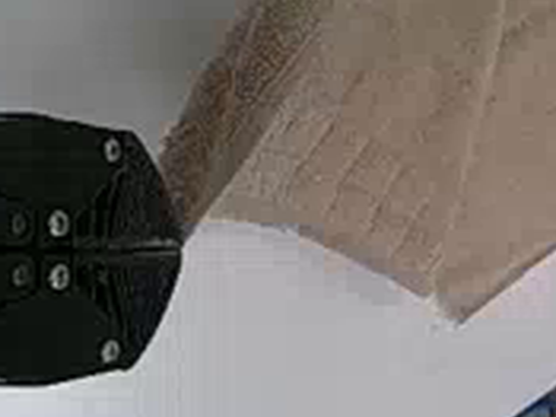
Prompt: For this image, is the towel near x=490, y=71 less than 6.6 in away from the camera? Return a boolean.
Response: False

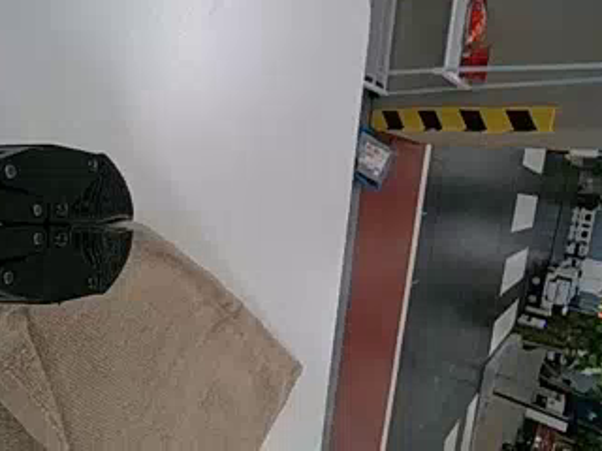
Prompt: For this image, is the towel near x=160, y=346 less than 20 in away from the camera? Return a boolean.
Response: True

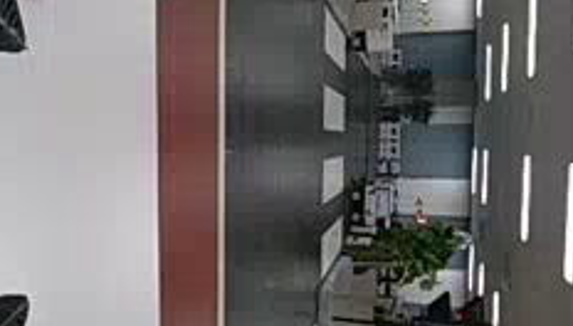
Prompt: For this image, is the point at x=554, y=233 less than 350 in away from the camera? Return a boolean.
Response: True

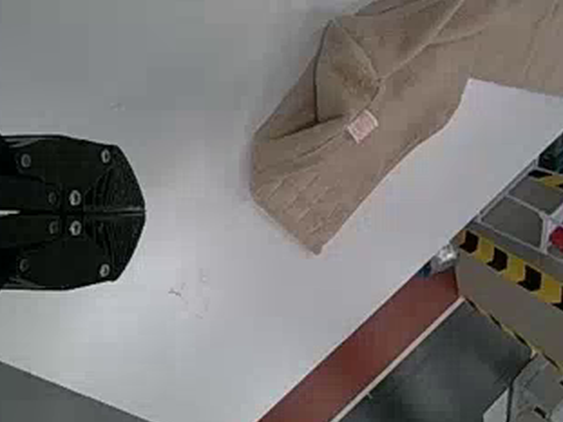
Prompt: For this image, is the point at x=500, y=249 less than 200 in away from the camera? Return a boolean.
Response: True

